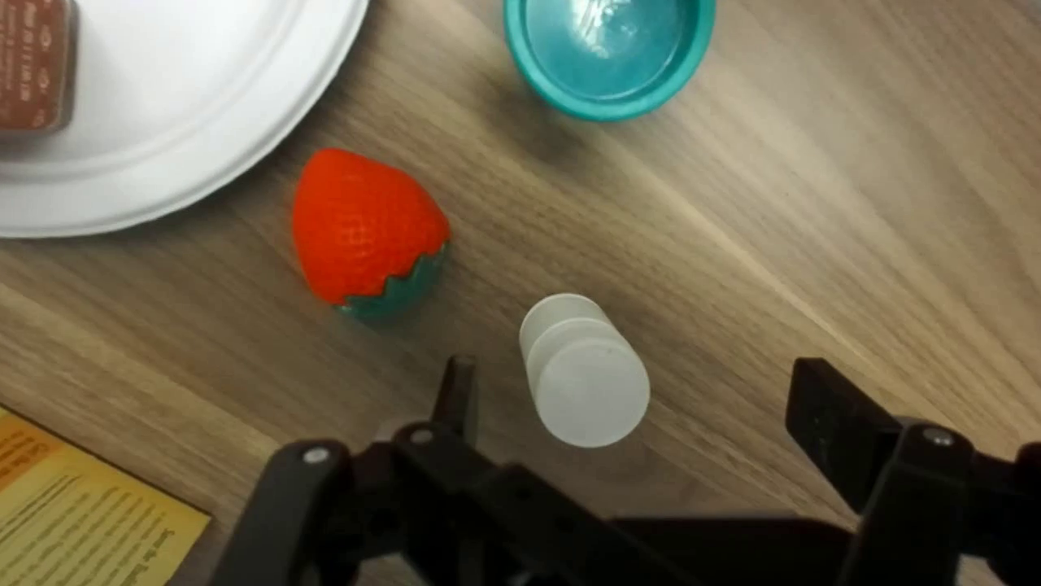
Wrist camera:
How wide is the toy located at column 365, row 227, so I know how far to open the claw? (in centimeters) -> 4.5 centimeters.
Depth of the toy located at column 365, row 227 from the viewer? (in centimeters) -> 16.3 centimeters.
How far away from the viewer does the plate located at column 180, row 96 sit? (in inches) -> 7.3 inches.
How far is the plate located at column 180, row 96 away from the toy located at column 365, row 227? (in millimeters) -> 80 millimeters.
